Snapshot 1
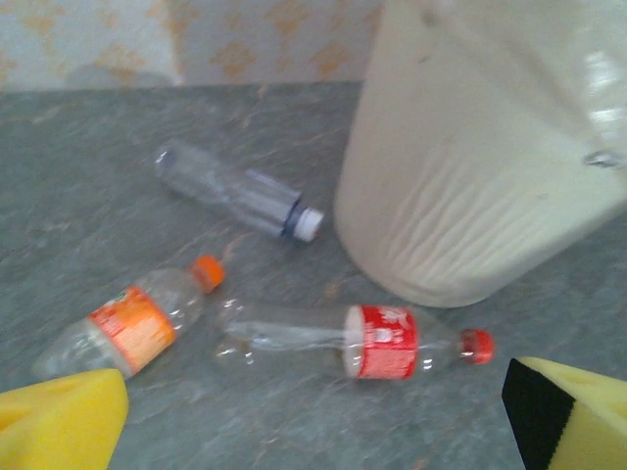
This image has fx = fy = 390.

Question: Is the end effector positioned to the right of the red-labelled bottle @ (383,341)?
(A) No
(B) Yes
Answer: A

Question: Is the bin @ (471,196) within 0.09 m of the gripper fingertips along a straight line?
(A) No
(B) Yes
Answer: A

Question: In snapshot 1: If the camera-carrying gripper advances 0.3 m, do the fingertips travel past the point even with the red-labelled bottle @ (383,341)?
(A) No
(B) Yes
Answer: B

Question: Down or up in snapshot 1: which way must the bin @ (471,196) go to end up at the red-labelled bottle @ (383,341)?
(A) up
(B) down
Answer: B

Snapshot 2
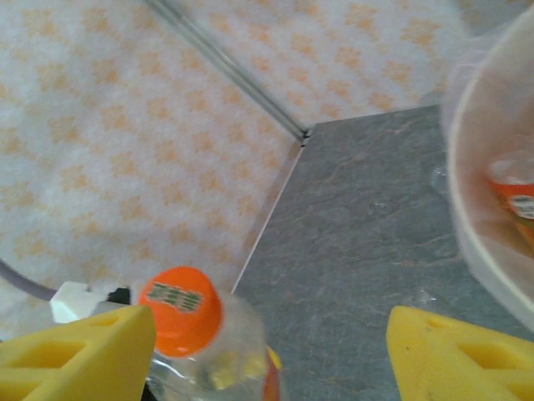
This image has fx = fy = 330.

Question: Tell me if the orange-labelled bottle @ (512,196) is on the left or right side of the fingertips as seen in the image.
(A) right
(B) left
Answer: A

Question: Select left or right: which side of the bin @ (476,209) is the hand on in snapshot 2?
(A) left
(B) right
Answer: A

